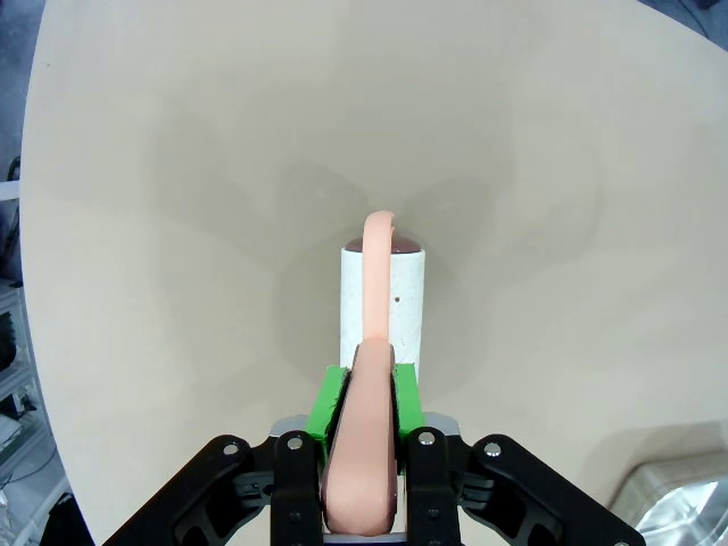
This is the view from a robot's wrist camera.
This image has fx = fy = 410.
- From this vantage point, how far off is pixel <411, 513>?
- 8.0 centimeters
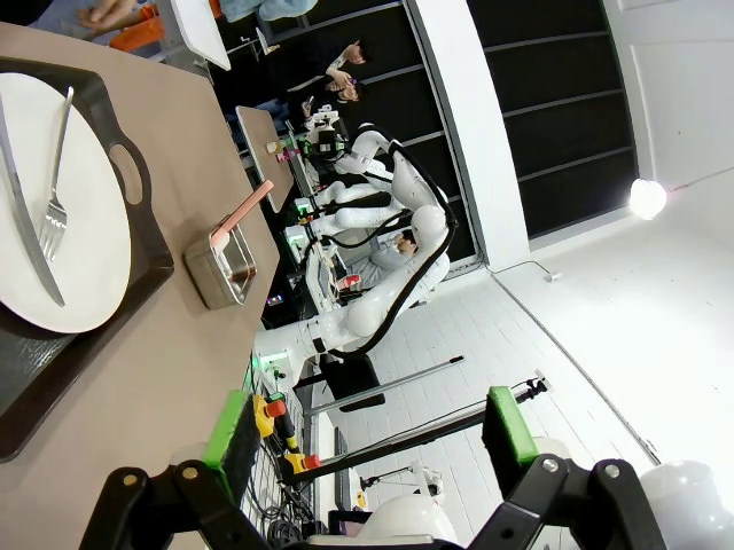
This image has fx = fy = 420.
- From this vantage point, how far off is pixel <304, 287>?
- 247.7 centimeters
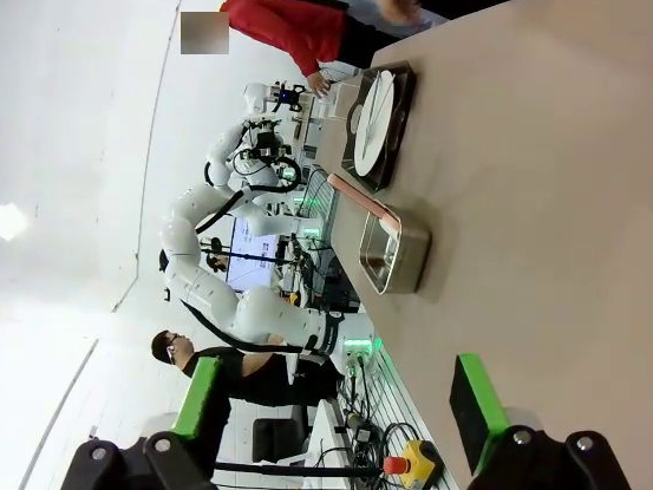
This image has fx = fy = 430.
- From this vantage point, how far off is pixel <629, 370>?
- 26.1 centimeters
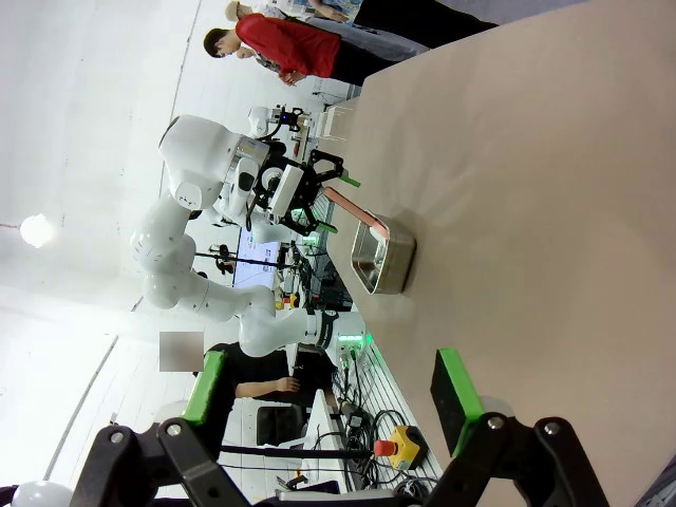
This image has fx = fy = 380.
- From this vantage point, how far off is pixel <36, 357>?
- 268.7 centimeters
